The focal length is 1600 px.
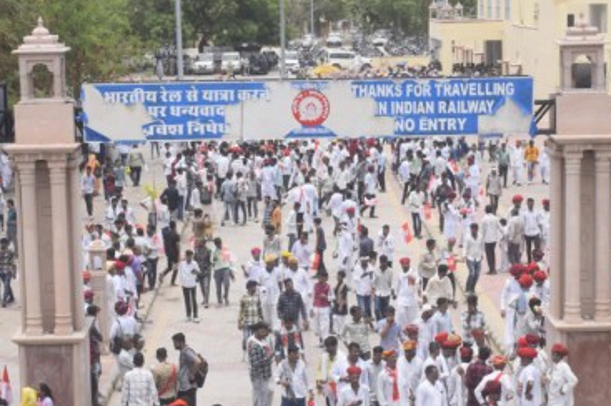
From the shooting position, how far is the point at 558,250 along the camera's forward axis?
59.4 ft

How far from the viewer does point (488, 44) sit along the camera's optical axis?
6778 cm

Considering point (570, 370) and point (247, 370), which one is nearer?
point (570, 370)

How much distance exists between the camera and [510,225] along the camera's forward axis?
87.6 ft

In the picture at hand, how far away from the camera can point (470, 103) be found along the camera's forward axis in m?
18.7

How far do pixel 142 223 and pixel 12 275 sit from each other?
842 cm

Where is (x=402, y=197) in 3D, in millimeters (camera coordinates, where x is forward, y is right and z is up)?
(37368, 2253, 136)

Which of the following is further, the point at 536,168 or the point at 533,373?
the point at 536,168

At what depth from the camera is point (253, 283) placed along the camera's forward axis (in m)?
21.4

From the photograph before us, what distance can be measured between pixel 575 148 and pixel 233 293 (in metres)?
10.0

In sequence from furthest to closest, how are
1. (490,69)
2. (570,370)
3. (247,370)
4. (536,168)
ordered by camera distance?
(490,69) > (536,168) > (247,370) > (570,370)

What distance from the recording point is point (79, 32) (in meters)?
43.5

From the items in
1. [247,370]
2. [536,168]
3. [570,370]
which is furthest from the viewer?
[536,168]

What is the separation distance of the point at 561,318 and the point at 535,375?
131 centimetres

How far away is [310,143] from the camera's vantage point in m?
41.2

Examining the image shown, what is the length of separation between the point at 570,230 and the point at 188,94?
4.66 meters

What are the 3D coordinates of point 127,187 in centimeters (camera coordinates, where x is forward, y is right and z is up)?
(4008, -443, 39)

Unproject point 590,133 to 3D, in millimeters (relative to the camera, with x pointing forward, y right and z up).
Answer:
(17622, 3141, 763)

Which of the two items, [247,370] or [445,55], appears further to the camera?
[445,55]

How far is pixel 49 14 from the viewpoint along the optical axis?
138ft

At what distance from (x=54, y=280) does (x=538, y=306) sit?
5.79 metres

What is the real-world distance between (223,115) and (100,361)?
4.26m

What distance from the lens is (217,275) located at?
25316 millimetres
